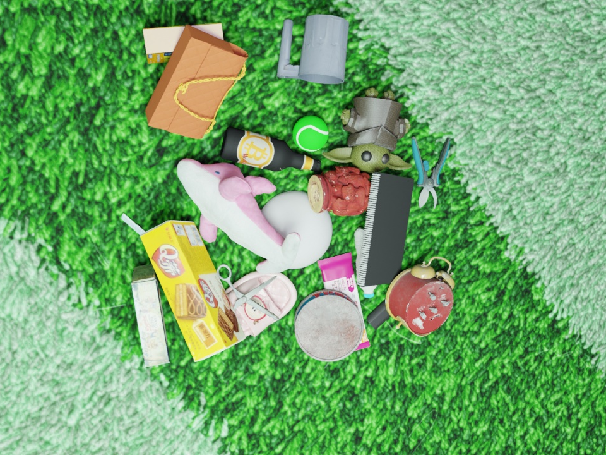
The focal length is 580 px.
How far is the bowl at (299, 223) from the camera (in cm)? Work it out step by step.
Edges: (285, 192), (315, 262)
True size ≈ 14.3 cm
Apparent size = √((315 - 285)² + (262 - 192)²) = 76 px
Distance from the camera = focal length · true size / apparent size = 580 · 14.3 / 76 = 109.1 cm
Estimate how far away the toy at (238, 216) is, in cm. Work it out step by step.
Edges: (177, 175), (299, 245)
True size ≈ 24.8 cm
Apparent size = √((299 - 177)² + (245 - 175)²) = 141 px
Distance from the camera = focal length · true size / apparent size = 580 · 24.8 / 141 = 102.0 cm
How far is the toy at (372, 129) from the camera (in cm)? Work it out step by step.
Edges: (324, 156), (399, 156)
True size ≈ 14.0 cm
Apparent size = 399 - 324 = 75 px
Distance from the camera = focal length · true size / apparent size = 580 · 14.0 / 75 = 108.3 cm
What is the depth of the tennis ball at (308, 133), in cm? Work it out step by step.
Edges: (310, 115), (310, 152)
True size ≈ 6.8 cm
Apparent size = 152 - 115 = 37 px
Distance from the camera = focal length · true size / apparent size = 580 · 6.8 / 37 = 106.6 cm
